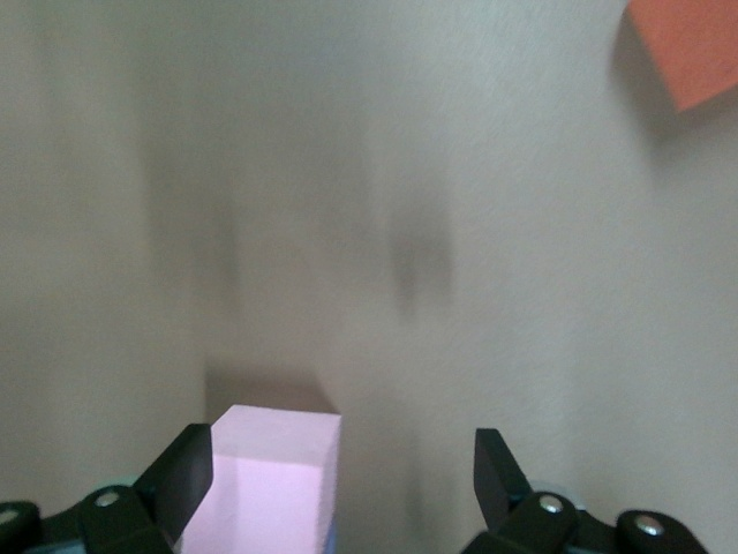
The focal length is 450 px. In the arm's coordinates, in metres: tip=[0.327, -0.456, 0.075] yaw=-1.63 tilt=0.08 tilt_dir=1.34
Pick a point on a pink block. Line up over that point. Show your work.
Pink block: pixel (268, 504)
Where the gripper would land: (366, 383)
Offset right in the picture ≈ -0.037 m
Offset up in the picture ≈ -0.034 m
Picture right, in the arm's axes = (cos(yaw), sin(yaw)) = (cos(-1.63), sin(-1.63)) = (-0.059, -0.998)
Picture up, in the arm's axes = (-sin(yaw), cos(yaw)) = (0.998, -0.059)
Move = offset right × picture right + offset up × picture up = -0.037 × (-0.059, -0.998) + (-0.034) × (0.998, -0.059) = (-0.032, 0.039) m
Target = tip + move = (0.327, -0.456) + (-0.032, 0.039) = (0.295, -0.417) m
Length of the move = √((-0.032)² + 0.039²) = 0.050 m
Lined up to begin with (within 0.02 m)? 0.050 ≥ 0.02, so no
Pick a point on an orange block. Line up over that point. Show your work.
Orange block: pixel (690, 35)
Where the gripper would land: (366, 383)
Offset right in the picture ≈ 0.150 m
Offset up in the picture ≈ 0.166 m
Picture right, in the arm's axes = (cos(yaw), sin(yaw)) = (cos(-1.63), sin(-1.63)) = (-0.059, -0.998)
Picture up, in the arm's axes = (-sin(yaw), cos(yaw)) = (0.998, -0.059)
Move = offset right × picture right + offset up × picture up = 0.150 × (-0.059, -0.998) + 0.166 × (0.998, -0.059) = (0.157, -0.159) m
Target = tip + move = (0.327, -0.456) + (0.157, -0.159) = (0.484, -0.615) m
Length of the move = √(0.157² + (-0.159)²) = 0.223 m
Lined up to begin with (within 0.02 m)? 0.223 ≥ 0.02, so no
